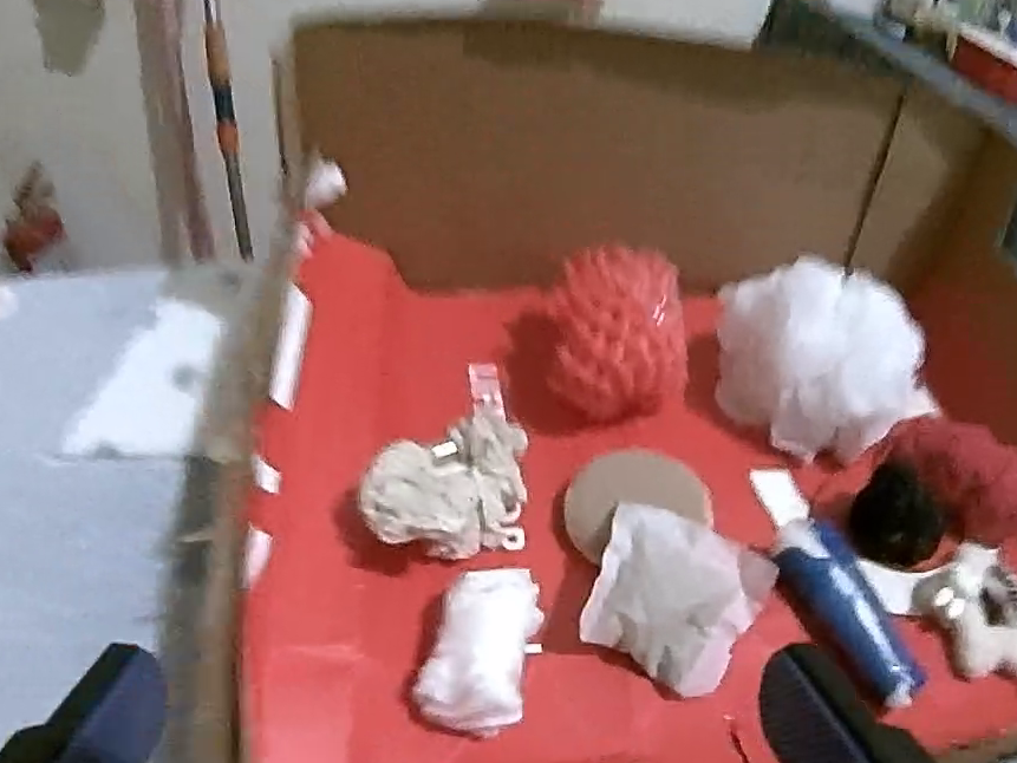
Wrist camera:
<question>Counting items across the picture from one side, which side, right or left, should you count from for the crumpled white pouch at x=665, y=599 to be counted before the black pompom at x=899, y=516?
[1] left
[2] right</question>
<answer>[1]</answer>
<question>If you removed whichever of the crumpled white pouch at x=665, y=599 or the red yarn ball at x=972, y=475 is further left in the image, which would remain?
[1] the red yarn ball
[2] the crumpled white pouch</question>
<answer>[1]</answer>
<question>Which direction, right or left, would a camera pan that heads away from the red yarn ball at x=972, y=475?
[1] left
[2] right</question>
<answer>[1]</answer>
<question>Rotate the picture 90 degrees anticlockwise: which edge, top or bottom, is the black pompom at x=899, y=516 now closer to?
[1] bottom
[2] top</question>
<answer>[2]</answer>
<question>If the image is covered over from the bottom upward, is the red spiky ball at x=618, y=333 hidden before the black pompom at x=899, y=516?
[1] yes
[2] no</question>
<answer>[2]</answer>
